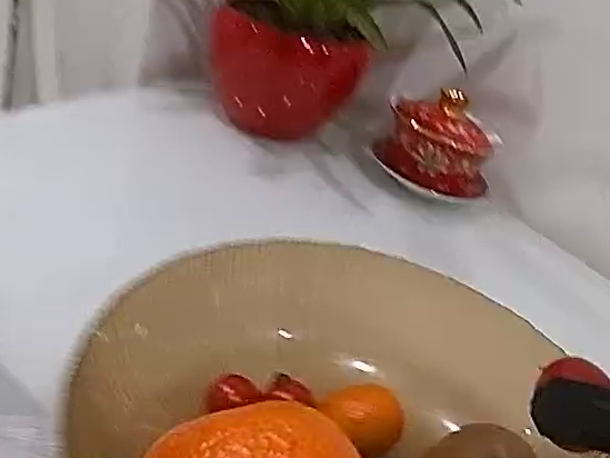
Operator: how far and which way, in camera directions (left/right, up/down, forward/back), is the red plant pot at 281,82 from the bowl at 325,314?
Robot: Left 0.011 meters, up 0.203 meters and forward 0.216 meters
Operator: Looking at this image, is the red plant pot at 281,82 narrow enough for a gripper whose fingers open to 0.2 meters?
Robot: Yes
